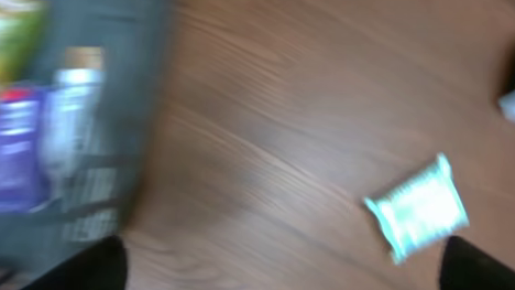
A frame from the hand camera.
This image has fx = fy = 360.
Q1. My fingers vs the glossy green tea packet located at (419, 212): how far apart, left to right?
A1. right by 18.5 cm

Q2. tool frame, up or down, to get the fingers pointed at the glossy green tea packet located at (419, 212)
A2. down

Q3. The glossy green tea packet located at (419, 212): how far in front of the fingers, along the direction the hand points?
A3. 30.0 cm

